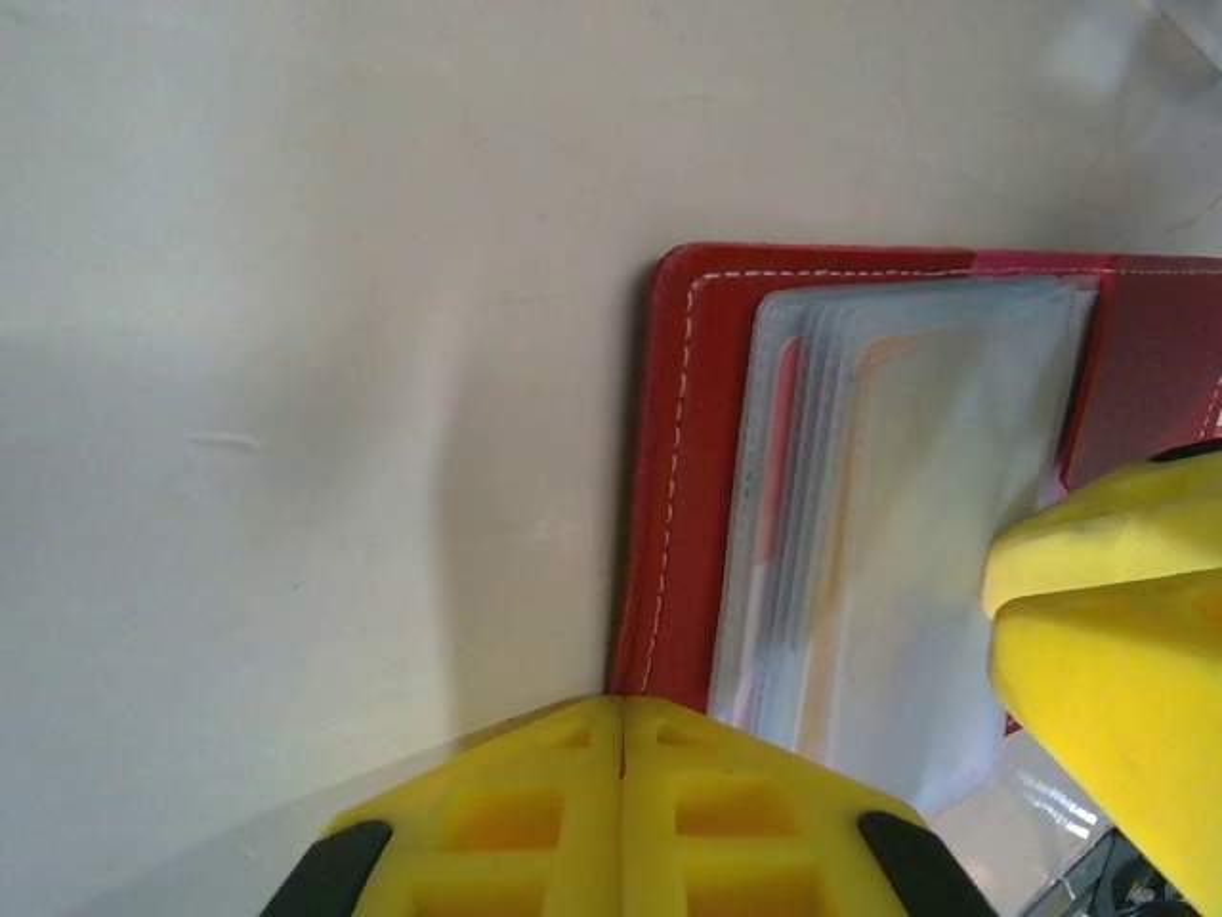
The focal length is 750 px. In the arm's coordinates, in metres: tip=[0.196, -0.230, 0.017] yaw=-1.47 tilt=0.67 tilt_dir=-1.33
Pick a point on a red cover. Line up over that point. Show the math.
Red cover: at (1152, 383)
Where the gripper would land: (612, 726)
Error right in the image ≈ 0.130 m
Error up in the image ≈ 0.025 m
Image right, in the arm's axes = (cos(yaw), sin(yaw)) = (cos(-1.47), sin(-1.47)) = (0.101, -0.995)
Image up, in the arm's axes = (-sin(yaw), cos(yaw)) = (0.995, 0.101)
Move = error right * image right + error up * image up = 0.130 * (0.101, -0.995) + 0.025 * (0.995, 0.101) = (0.038, -0.127) m
Goal = tip + move = (0.196, -0.230) + (0.038, -0.127) = (0.234, -0.357) m
Length of the move = sqrt(0.038^2 + (-0.127)^2) = 0.133 m
Already lined up (within 0.02 m)? 0.133 >= 0.02, so no
